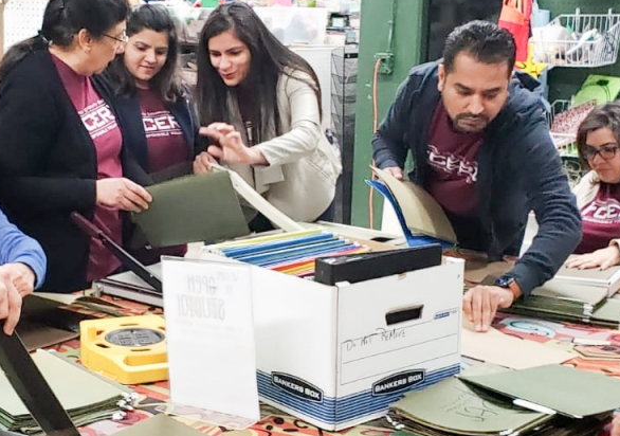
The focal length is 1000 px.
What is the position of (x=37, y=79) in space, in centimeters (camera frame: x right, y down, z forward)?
(-69, -35, 253)

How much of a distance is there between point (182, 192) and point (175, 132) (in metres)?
0.75

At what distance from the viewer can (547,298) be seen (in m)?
2.22

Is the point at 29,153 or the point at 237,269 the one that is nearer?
the point at 237,269

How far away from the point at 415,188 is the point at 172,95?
3.08 ft

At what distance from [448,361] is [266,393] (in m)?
0.31

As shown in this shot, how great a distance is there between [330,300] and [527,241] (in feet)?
4.65

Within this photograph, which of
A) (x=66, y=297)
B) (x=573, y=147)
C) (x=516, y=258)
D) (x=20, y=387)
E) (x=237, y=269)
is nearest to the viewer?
(x=20, y=387)

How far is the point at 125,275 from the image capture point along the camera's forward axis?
2257 millimetres

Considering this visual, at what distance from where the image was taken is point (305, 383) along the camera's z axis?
1.56 metres

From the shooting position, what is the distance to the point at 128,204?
2391 millimetres

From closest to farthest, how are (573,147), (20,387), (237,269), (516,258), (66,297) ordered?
1. (20,387)
2. (237,269)
3. (66,297)
4. (516,258)
5. (573,147)

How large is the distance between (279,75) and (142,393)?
1.75 metres

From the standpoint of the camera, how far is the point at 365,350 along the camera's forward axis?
1.54 metres

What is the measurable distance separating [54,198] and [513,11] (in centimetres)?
259

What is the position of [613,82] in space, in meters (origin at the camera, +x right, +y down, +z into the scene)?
(1.23, -0.55, 4.20)

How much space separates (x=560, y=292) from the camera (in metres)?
2.23

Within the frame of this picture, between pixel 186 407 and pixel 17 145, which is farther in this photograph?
pixel 17 145

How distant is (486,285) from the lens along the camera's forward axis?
86.4 inches

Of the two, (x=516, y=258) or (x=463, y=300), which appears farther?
(x=516, y=258)

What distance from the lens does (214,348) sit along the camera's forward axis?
1.56 metres

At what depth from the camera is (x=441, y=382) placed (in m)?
1.65

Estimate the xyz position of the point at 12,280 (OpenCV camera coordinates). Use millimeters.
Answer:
(-384, 81, 1271)
